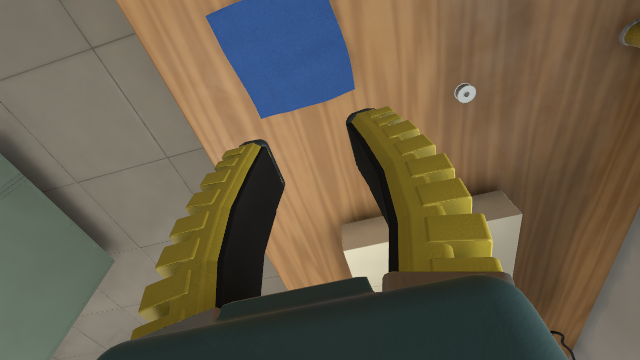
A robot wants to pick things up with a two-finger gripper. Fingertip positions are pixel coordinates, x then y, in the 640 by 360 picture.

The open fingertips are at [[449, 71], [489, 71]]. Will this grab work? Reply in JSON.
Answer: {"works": false, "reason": "misses"}

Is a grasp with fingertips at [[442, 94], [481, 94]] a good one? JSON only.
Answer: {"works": true}

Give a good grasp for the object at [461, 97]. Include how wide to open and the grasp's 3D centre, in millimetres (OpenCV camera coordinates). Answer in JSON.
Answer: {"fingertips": [[449, 105], [478, 76]], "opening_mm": 41, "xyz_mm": [167, -103, 348]}

